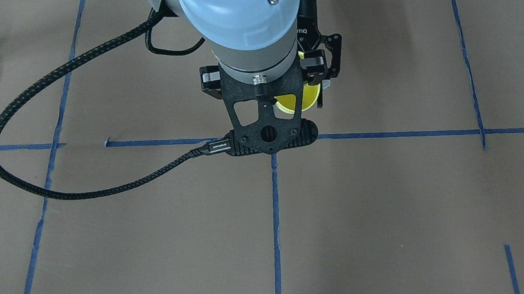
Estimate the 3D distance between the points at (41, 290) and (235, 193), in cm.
34.0
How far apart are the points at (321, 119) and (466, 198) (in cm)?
29.9
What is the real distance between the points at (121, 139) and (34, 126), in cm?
16.8
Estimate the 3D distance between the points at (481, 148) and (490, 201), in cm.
9.7
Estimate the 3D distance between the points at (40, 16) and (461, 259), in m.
0.941
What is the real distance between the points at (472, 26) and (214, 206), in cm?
64.7
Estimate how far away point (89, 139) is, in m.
0.817
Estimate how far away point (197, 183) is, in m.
0.792
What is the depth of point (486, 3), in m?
0.980
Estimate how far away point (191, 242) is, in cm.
75.4
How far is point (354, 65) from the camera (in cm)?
90.9
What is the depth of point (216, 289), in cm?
72.6
